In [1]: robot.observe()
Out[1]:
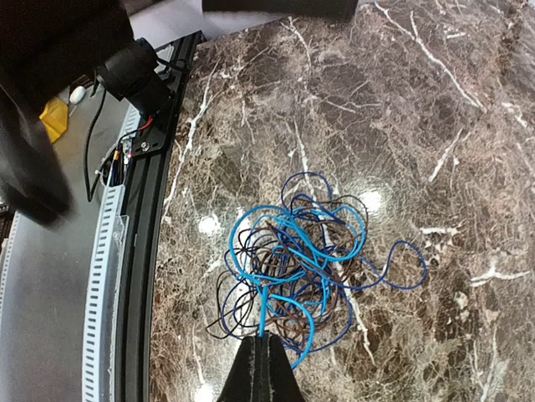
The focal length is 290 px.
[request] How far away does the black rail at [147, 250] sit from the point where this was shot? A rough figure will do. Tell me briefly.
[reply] Estimated at 34 cm.
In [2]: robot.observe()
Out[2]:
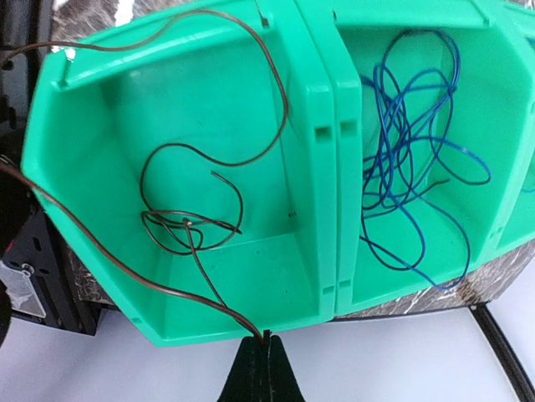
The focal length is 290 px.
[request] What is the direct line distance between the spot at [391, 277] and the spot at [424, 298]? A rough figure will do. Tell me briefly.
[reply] Around 23 cm.
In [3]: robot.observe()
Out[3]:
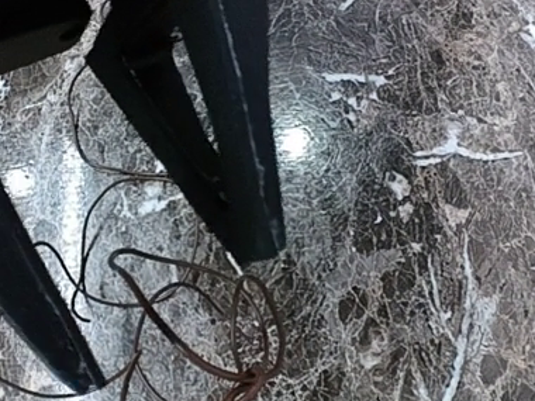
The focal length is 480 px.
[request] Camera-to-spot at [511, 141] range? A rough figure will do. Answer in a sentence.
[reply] The camera is 26 cm from the spot at [511, 141].
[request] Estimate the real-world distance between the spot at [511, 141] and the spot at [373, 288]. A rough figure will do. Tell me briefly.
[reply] Close to 12 cm.
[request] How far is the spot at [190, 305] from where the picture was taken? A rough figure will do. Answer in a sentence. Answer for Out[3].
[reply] I'd estimate 24 cm.
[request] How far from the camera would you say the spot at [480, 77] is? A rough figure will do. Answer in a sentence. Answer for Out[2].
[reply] It's 12 cm away.
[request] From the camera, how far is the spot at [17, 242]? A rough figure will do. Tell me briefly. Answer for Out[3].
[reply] Around 7 cm.
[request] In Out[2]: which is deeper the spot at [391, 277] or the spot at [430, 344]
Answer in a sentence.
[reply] The spot at [430, 344] is the farther one.
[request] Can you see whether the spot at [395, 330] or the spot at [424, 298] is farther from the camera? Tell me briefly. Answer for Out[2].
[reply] The spot at [395, 330], by depth.
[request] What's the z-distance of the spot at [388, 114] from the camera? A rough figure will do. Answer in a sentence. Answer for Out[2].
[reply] I'd say 17 cm.
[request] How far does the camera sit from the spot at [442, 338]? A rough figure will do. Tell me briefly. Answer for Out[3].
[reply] Close to 23 cm.
